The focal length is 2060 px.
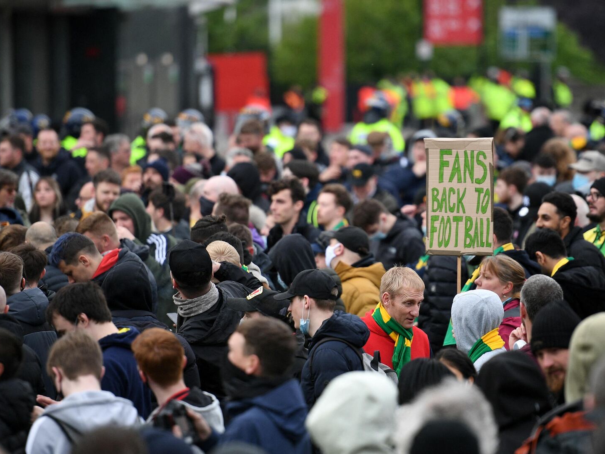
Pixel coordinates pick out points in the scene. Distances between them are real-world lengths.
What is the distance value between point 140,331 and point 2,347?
7.50 feet

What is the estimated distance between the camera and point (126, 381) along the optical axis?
11.0m

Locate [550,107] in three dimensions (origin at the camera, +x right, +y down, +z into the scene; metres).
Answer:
(4.49, -2.16, 37.22)

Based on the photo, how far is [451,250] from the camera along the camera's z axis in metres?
14.9

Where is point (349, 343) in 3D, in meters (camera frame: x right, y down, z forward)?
(0.26, 0.65, 11.54)

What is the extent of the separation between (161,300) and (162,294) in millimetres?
68

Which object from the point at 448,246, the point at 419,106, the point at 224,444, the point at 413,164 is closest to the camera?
the point at 224,444

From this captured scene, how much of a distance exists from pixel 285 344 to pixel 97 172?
12.9 m

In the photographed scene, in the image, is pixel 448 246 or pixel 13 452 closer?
pixel 13 452

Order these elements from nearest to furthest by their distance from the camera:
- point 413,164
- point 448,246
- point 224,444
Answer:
point 224,444 → point 448,246 → point 413,164

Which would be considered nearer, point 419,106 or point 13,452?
point 13,452

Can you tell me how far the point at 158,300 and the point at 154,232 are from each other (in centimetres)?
174

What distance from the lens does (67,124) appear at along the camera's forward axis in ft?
102

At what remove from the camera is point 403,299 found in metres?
12.8

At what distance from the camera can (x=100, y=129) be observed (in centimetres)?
2896

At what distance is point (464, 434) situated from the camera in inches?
286

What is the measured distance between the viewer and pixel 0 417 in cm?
940

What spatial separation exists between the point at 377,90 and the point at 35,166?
39318mm

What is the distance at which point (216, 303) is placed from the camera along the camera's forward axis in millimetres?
12884

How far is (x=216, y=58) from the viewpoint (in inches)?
2955

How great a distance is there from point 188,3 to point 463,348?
1561 inches

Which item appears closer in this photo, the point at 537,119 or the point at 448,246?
the point at 448,246

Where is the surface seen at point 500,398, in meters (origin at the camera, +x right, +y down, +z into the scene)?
(0.88, 0.76, 9.13)
